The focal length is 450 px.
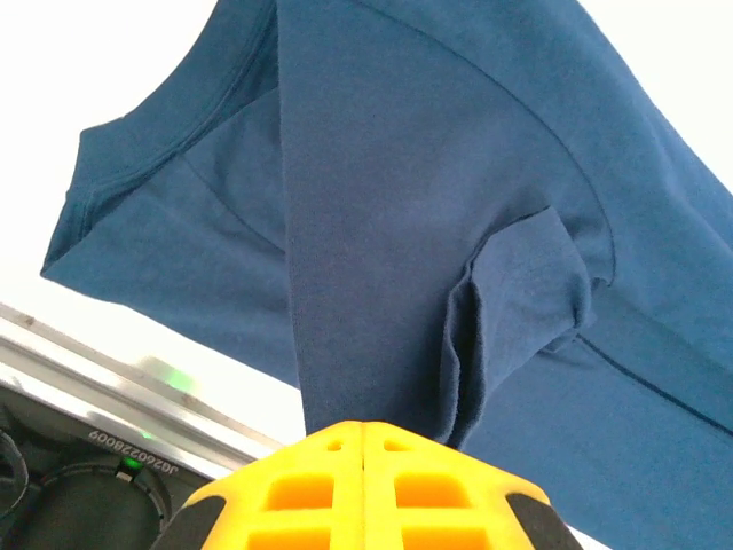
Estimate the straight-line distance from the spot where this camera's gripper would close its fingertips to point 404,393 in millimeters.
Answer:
64

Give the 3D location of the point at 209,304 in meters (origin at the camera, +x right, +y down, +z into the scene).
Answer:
(-0.075, 0.014, 0.223)

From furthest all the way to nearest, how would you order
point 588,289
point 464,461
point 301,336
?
point 588,289, point 301,336, point 464,461

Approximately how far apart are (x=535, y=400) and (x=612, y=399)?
51mm

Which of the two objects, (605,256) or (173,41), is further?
(605,256)

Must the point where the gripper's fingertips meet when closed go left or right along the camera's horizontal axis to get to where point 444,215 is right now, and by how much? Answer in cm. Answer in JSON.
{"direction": "right", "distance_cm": 3.7}

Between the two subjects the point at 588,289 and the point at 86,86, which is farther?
the point at 588,289

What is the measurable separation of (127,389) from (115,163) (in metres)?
0.13

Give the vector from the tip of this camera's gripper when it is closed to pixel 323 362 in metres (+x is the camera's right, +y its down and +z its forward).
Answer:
(-0.012, -0.007, 0.052)

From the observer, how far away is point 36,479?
22.8 cm

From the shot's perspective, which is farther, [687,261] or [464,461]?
[687,261]

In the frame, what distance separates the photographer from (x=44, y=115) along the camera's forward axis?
194 millimetres

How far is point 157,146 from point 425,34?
0.13 meters

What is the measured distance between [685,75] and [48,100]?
12.13 inches

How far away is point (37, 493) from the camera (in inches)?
8.52

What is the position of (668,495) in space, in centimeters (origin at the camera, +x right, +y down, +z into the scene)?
(19.6, 13.9, 28.3)

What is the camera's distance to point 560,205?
0.22 meters

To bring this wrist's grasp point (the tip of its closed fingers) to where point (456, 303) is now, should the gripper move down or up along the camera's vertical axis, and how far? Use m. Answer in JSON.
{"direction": "up", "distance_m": 0.024}

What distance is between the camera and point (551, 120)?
8.09 inches

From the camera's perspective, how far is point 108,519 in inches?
7.68

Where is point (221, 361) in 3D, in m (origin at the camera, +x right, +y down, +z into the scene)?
(-0.072, 0.044, 0.233)

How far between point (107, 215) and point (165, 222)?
0.079ft

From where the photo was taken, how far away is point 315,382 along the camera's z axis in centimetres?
14.0

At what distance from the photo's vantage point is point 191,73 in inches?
7.68

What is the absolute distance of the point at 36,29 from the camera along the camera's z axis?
0.19 metres

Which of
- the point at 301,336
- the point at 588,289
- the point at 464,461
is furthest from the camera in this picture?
the point at 588,289

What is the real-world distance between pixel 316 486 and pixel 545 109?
0.19 metres
